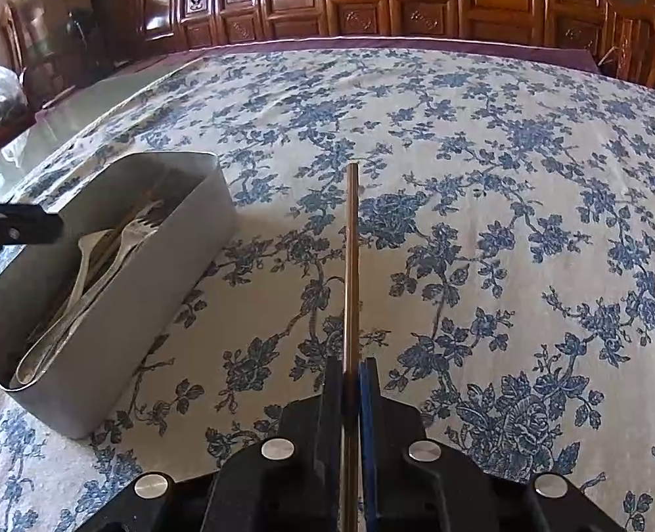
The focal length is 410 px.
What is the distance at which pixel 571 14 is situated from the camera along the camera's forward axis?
859mm

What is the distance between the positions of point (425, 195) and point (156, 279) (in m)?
0.198

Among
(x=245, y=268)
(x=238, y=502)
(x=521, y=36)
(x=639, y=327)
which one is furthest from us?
(x=521, y=36)

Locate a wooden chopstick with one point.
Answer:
(352, 254)

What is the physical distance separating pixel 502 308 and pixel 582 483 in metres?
0.107

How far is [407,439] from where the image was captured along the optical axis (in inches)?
3.31

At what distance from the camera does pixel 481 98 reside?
0.422 meters

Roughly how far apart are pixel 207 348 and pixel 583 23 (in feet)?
4.212

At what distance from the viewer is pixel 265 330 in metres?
0.226

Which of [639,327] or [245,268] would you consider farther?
[245,268]

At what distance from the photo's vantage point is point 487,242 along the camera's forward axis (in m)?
0.250

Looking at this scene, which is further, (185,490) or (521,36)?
(521,36)

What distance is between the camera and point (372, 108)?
0.426m

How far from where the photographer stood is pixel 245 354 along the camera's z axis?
0.704ft

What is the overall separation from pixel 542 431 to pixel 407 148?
267mm

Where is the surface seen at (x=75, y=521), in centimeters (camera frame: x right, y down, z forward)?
(-13.3, 13.0, 14.7)

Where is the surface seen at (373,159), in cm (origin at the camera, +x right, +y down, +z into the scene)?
(3.9, -9.2, 34.2)

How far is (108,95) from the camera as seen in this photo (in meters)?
0.737
